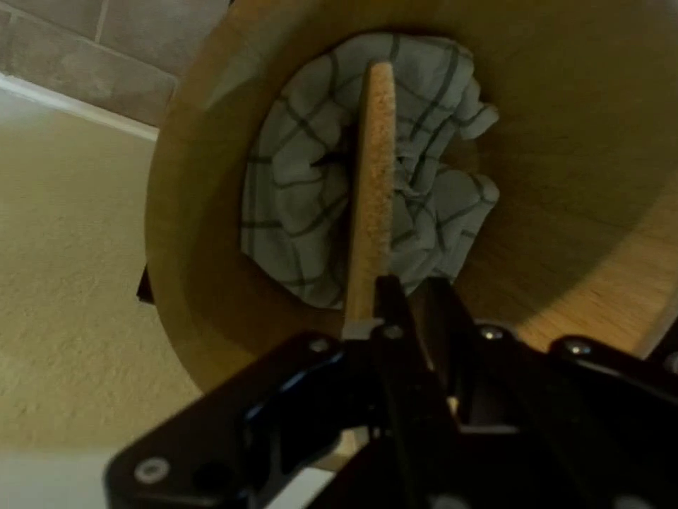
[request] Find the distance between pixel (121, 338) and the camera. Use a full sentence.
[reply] In this image, the depth of pixel (121, 338) is roughly 35 centimeters.
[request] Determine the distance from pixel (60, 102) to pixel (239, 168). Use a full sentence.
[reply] The Euclidean distance from pixel (60, 102) to pixel (239, 168) measures 79 centimeters.
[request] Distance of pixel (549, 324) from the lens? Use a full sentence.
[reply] The z-distance from the camera to pixel (549, 324) is 36 centimeters.
